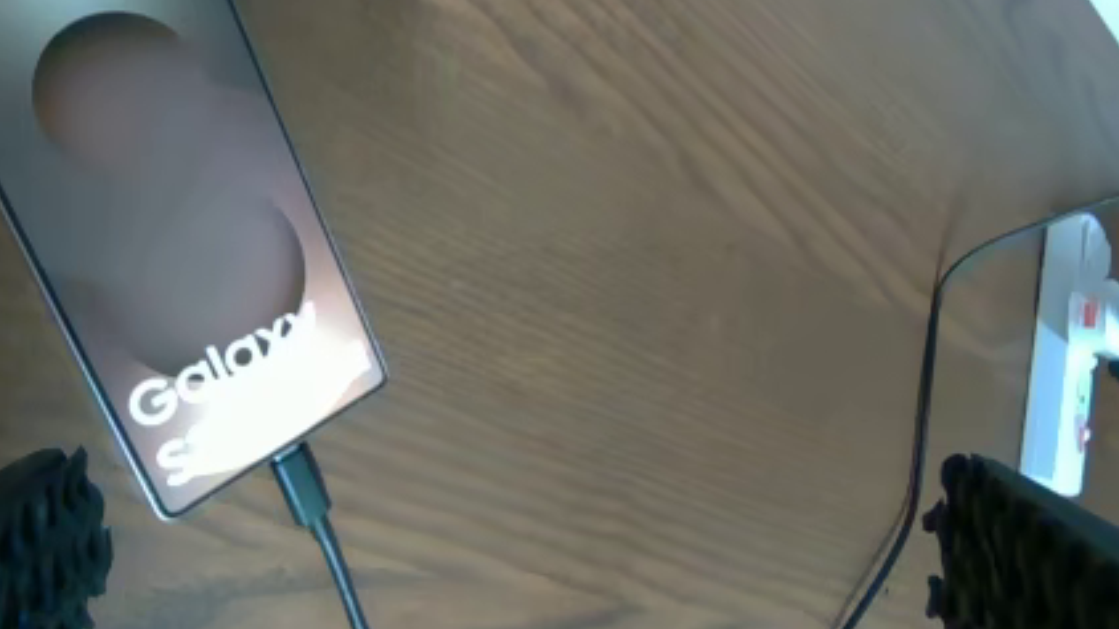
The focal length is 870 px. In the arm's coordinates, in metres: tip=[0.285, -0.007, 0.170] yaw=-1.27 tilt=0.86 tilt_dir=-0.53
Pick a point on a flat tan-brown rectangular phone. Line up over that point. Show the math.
Flat tan-brown rectangular phone: pixel (133, 197)
Spot straight below the gripper: (96, 362)
Gap right in the picture: about 0.007 m
Gap up in the picture: about 0.045 m
Picture right, in the arm's axes = (cos(yaw), sin(yaw)) = (cos(-1.27), sin(-1.27)) = (0.296, -0.955)
Picture up, in the arm's axes = (-sin(yaw), cos(yaw)) = (0.955, 0.296)
Move = gap right * picture right + gap up * picture up = 0.007 * (0.296, -0.955) + 0.045 * (0.955, 0.296) = (0.045, 0.007) m
Target = tip + move = (0.285, -0.007) + (0.045, 0.007) = (0.330, 0.000) m
Distance to move = sqrt(0.045^2 + 0.007^2) = 0.046 m
Lined up already (within 0.02 m)? 0.046 >= 0.02, so no
